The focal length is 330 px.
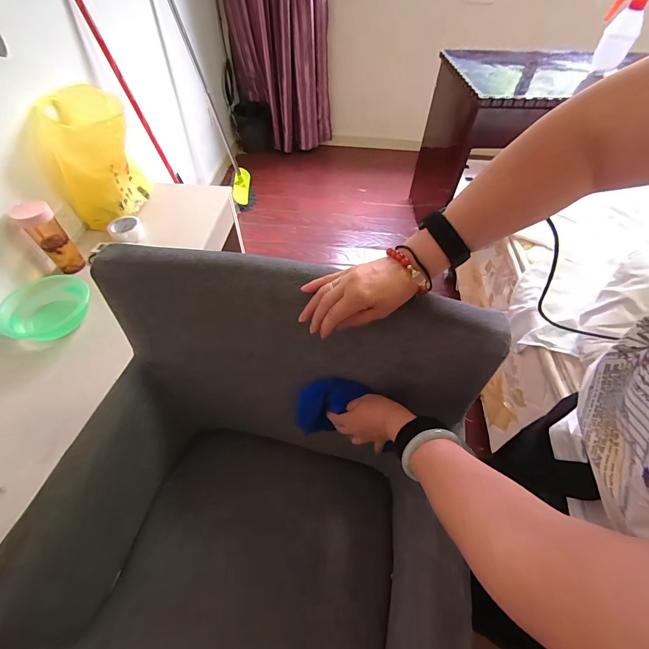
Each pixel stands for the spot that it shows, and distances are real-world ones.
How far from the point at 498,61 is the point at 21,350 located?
2100 mm

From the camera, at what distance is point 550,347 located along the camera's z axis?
2.563 ft

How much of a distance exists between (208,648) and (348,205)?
2085 mm

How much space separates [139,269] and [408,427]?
0.41 meters

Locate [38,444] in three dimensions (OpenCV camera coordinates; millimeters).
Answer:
(-605, 254, 703)

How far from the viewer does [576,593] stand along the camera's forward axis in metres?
0.18

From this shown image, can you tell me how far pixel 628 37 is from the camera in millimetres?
1310

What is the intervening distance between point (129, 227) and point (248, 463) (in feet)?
2.98

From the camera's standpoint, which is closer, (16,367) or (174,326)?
(174,326)

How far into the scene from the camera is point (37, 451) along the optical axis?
27.26 inches

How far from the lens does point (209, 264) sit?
0.45 meters

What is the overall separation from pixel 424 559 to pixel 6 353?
3.357 ft

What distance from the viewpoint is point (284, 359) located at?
20.61 inches

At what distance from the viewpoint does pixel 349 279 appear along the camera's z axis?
0.38 meters

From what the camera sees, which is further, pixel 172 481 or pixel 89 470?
pixel 172 481

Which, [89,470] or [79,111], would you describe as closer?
[89,470]

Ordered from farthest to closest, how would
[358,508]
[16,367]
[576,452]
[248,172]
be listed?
[248,172], [16,367], [358,508], [576,452]

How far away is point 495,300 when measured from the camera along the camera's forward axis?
1.08 m

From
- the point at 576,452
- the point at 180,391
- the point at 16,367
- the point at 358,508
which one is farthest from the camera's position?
the point at 16,367

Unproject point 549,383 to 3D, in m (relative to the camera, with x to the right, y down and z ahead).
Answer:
(0.531, 0.139, 0.768)

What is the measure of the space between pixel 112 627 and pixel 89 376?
512 mm

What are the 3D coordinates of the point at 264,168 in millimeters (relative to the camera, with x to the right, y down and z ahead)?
(-422, -1098, 2346)

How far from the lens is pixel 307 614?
558 mm
